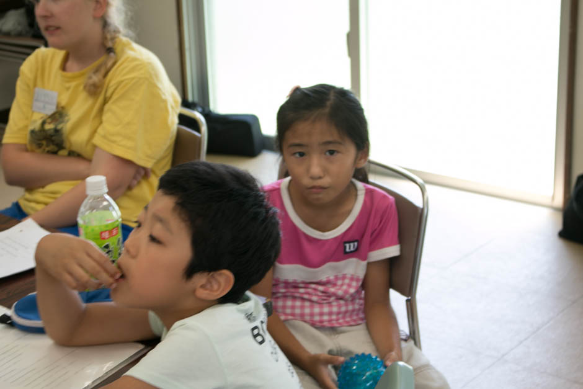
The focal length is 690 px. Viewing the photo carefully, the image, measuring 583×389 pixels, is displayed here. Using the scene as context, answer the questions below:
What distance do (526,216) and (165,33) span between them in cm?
290

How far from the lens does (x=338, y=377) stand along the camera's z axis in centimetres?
134

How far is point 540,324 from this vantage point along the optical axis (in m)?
2.46

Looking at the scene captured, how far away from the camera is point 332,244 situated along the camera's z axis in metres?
1.55

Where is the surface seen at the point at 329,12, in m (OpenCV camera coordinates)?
(0.23, -1.10, 4.15)

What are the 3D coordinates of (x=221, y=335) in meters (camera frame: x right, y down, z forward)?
(-0.10, 0.19, 0.94)

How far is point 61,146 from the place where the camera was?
201 cm

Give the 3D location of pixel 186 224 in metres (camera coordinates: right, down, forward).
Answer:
(-0.15, 0.04, 1.00)

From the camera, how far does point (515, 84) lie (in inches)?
138

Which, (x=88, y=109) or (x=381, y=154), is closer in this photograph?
(x=88, y=109)

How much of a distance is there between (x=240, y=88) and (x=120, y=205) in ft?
9.86

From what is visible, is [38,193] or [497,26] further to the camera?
[497,26]

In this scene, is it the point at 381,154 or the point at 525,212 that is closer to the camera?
the point at 525,212

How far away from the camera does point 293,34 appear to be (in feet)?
14.4

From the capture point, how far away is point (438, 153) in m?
3.92

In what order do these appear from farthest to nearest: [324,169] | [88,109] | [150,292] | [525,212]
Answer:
[525,212], [88,109], [324,169], [150,292]

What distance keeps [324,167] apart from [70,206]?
762 mm

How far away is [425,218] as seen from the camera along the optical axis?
1513 mm

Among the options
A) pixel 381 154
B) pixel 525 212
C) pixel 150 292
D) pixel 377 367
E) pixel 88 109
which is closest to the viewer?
pixel 150 292

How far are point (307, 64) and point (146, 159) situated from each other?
2.61 metres

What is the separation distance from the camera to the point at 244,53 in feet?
15.5

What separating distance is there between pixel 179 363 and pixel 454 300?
6.35ft

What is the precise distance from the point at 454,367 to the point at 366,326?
836mm
